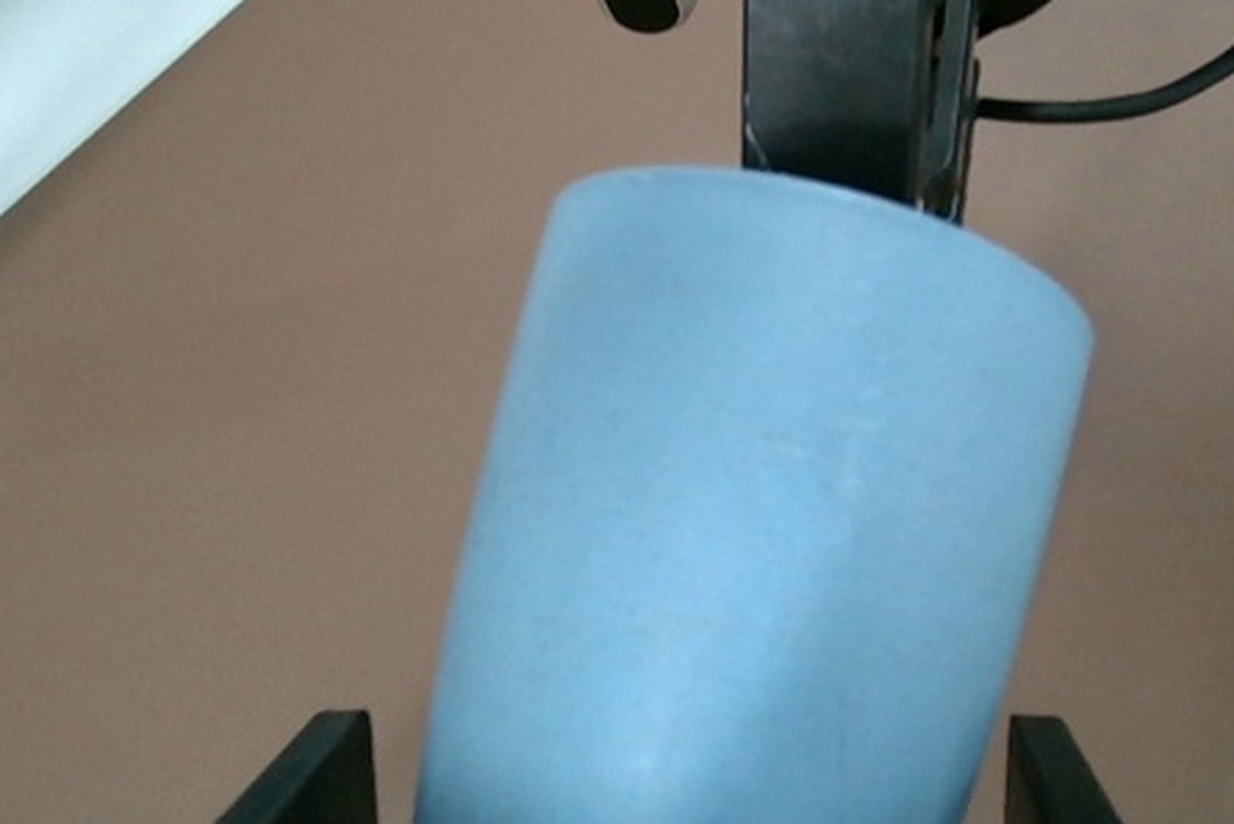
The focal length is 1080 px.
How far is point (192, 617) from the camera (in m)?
0.502
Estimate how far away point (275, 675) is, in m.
0.495
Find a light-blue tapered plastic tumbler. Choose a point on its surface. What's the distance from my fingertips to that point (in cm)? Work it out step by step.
Where the fingertips would meet: pixel (690, 779), depth ~ 16.4 cm
Light-blue tapered plastic tumbler: pixel (788, 409), depth ~ 12.6 cm
Forward = object depth - fingertip depth = 12.6 - 16.4 = -3.8 cm
Right of the fingertips ~ 1.4 cm
Down from the fingertips ~ -5.8 cm
Straight-line distance = sqrt(forward**2 + right**2 + down**2) = sqrt((-3.8)**2 + 1.4**2 + (-5.8)**2) = 7.1 cm
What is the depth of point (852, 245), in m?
0.128
